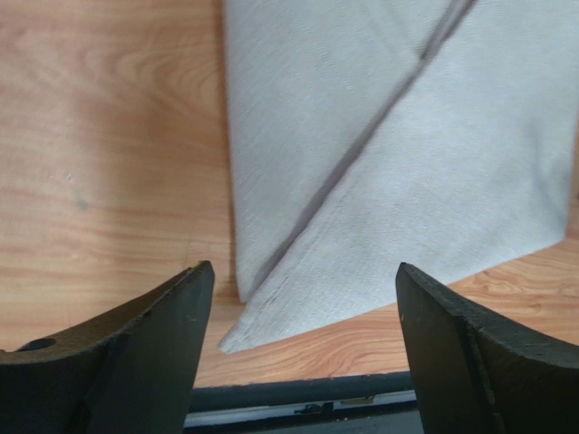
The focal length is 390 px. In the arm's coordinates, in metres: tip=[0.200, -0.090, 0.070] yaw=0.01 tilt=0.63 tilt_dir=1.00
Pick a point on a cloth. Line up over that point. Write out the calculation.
Cloth: pixel (406, 100)
Going straight down, the gripper lands at: (266, 224)
Gap right in the image ≈ 0.080 m
Gap up in the image ≈ 0.057 m
Image right, in the arm's axes = (cos(yaw), sin(yaw)) = (cos(0.01), sin(0.01)) = (1.000, 0.010)
Image up, in the arm's axes = (-sin(yaw), cos(yaw)) = (-0.010, 1.000)
Move = gap right × image right + gap up × image up = 0.080 × (1.000, 0.010) + 0.057 × (-0.010, 1.000) = (0.079, 0.058) m
Goal = tip + move = (0.200, -0.090) + (0.079, 0.058) = (0.279, -0.032) m
Length of the move = √(0.079² + 0.058²) = 0.098 m
Lined up already (within 0.02 m)? 0.098 ≥ 0.02, so no
